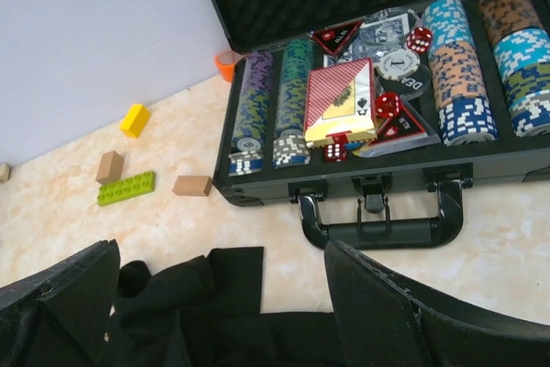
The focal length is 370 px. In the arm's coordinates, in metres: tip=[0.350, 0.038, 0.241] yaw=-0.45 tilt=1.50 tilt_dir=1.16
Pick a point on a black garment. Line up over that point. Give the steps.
Black garment: at (197, 347)
Spot straight below the gripper: (335, 361)
Gap right in the picture ≈ -0.115 m
Gap up in the picture ≈ 0.015 m
Picture right, in the arm's axes = (cos(yaw), sin(yaw)) = (cos(-0.45), sin(-0.45)) = (0.900, -0.435)
Picture up, in the arm's axes = (-sin(yaw), cos(yaw)) = (0.435, 0.900)
Move = gap right * picture right + gap up * picture up = -0.115 * (0.900, -0.435) + 0.015 * (0.435, 0.900) = (-0.097, 0.064) m
Goal = tip + move = (0.350, 0.038) + (-0.097, 0.064) = (0.253, 0.102) m
Distance to move = sqrt((-0.097)^2 + 0.064^2) = 0.116 m
Lined up before the move (within 0.02 m)? 0.116 >= 0.02, so no
